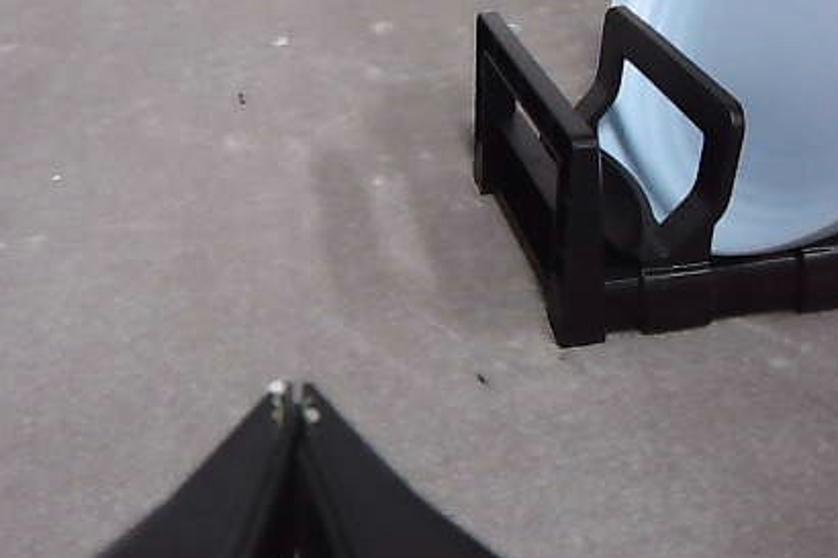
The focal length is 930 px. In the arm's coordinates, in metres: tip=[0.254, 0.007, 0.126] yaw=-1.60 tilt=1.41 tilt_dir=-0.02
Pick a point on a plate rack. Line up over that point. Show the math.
Plate rack: at (585, 197)
Going straight down, the gripper lands: below the image
Offset right in the image ≈ 0.087 m
Offset up in the image ≈ 0.154 m
Image right, in the arm's axes = (cos(yaw), sin(yaw)) = (cos(-1.60), sin(-1.60)) = (-0.029, -1.000)
Image up, in the arm's axes = (-sin(yaw), cos(yaw)) = (1.000, -0.029)
Move = offset right * image right + offset up * image up = 0.087 * (-0.029, -1.000) + 0.154 * (1.000, -0.029) = (0.151, -0.091) m
Target = tip + move = (0.254, 0.007) + (0.151, -0.091) = (0.405, -0.084) m
Length of the move = sqrt(0.151^2 + (-0.091)^2) = 0.176 m
Lined up before the move (within 0.02 m)? 0.176 >= 0.02, so no
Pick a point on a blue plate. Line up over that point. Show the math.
Blue plate: at (789, 5)
Going straight down, the gripper lands: below the image
Offset right in the image ≈ 0.184 m
Offset up in the image ≈ 0.240 m
Image right, in the arm's axes = (cos(yaw), sin(yaw)) = (cos(-1.60), sin(-1.60)) = (-0.029, -1.000)
Image up, in the arm's axes = (-sin(yaw), cos(yaw)) = (1.000, -0.029)
Move = offset right * image right + offset up * image up = 0.184 * (-0.029, -1.000) + 0.240 * (1.000, -0.029) = (0.235, -0.191) m
Target = tip + move = (0.254, 0.007) + (0.235, -0.191) = (0.489, -0.184) m
Length of the move = sqrt(0.235^2 + (-0.191)^2) = 0.303 m
Lined up before the move (within 0.02 m)? 0.303 >= 0.02, so no
